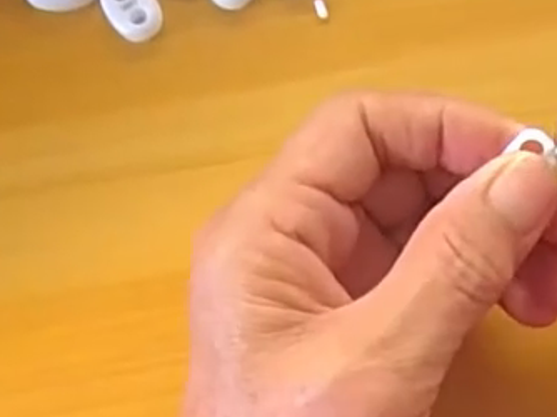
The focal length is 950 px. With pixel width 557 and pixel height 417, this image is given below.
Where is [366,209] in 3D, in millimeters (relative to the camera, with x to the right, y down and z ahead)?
(21, 0, 230)

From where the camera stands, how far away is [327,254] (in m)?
0.215

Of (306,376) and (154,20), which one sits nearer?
(306,376)

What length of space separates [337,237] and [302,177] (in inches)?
0.67

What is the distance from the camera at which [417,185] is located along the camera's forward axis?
0.757 ft

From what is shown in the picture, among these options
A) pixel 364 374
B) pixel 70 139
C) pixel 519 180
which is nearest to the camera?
pixel 364 374

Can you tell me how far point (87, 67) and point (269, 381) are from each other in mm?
140

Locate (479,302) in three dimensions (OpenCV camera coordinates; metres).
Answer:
(0.042, 0.020, 0.197)

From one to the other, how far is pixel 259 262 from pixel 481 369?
0.089 m

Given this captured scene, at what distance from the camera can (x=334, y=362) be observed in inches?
7.49

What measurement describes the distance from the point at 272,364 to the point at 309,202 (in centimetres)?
3.7

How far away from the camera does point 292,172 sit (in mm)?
212

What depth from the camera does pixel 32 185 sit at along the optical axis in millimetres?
291

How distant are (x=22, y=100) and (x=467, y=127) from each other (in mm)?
149

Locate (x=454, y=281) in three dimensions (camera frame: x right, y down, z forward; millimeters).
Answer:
(37, 15, 195)

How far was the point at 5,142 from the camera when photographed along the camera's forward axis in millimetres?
296

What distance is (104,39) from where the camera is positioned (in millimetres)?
298

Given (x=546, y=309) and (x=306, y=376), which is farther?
(x=546, y=309)

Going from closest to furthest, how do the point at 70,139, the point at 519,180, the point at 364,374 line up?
the point at 364,374
the point at 519,180
the point at 70,139

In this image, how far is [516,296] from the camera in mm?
231

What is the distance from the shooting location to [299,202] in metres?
0.209

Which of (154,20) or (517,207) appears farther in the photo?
(154,20)
